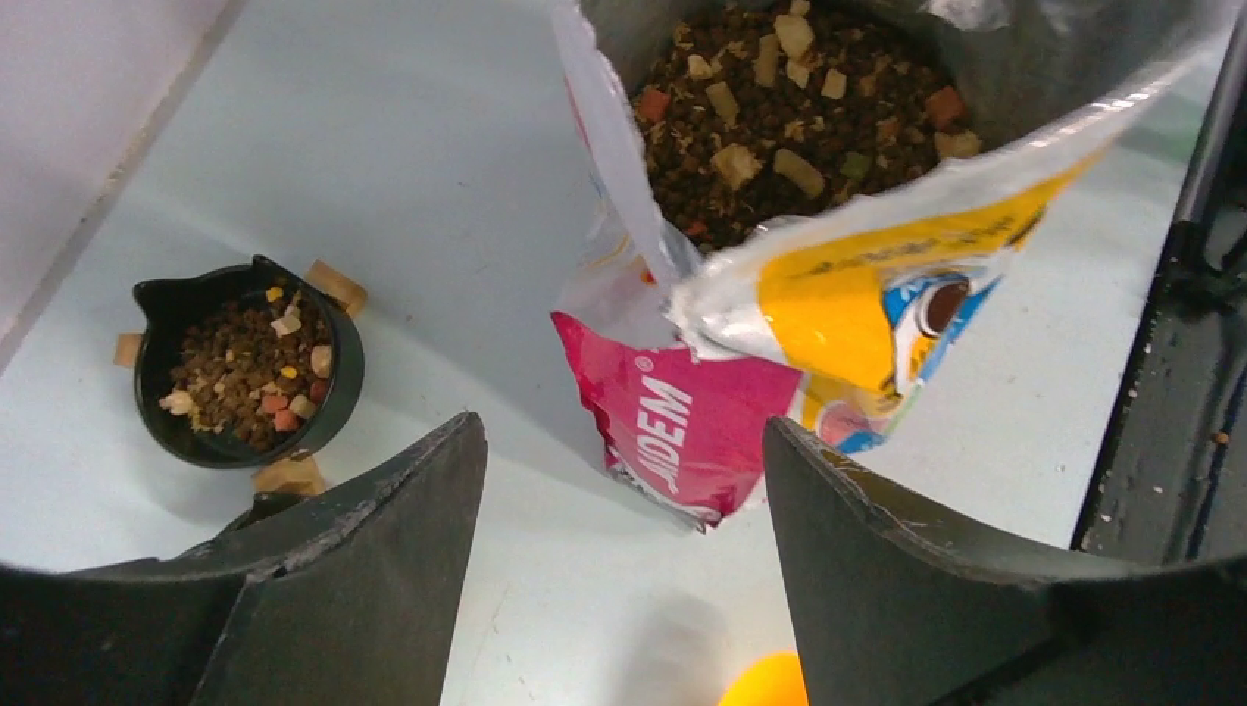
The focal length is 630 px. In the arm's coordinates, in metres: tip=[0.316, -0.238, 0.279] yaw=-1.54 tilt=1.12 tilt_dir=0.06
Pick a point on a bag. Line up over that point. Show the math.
Bag: at (824, 294)
Where the gripper would land: (644, 472)
Error right in the picture ≈ 0.061 m
Error up in the picture ≈ 0.045 m
Picture right, in the arm's axes = (cos(yaw), sin(yaw)) = (cos(-1.54), sin(-1.54)) = (0.031, -1.000)
Picture up, in the arm's axes = (-sin(yaw), cos(yaw)) = (1.000, 0.031)
Move = error right × picture right + error up × picture up = 0.061 × (0.031, -1.000) + 0.045 × (1.000, 0.031) = (0.047, -0.060) m
New position = tip + move = (0.316, -0.238) + (0.047, -0.060) = (0.363, -0.298) m
Length of the move = √(0.047² + (-0.060)²) = 0.076 m
Lined up already (within 0.02 m)? 0.076 ≥ 0.02, so no
